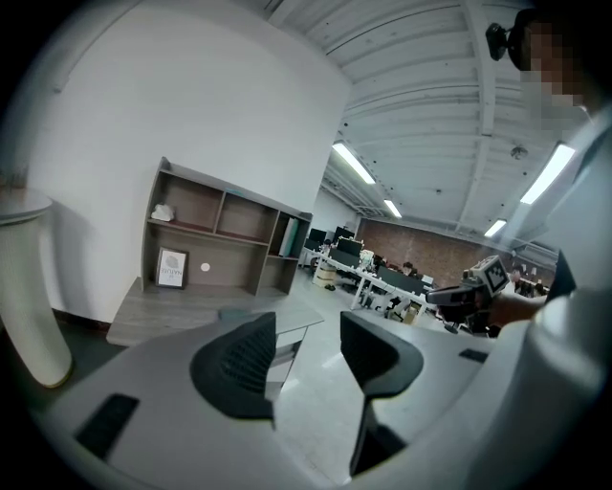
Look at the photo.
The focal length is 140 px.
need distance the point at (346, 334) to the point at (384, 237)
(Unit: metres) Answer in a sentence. The vector from the point at (346, 334) to the point at (384, 237) has a length of 6.010 metres.
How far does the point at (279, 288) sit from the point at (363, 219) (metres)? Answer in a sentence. The real-world distance between the point at (363, 219) and the point at (279, 288) is approximately 5.244 metres.
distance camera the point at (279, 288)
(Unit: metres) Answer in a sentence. In this image, the depth of the point at (279, 288) is roughly 1.069 metres.
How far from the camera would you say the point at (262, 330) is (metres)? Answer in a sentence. The point at (262, 330) appears at a camera distance of 0.076 metres.
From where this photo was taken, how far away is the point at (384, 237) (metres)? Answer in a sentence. Seen from the camera, the point at (384, 237) lies at a depth of 5.273 metres.
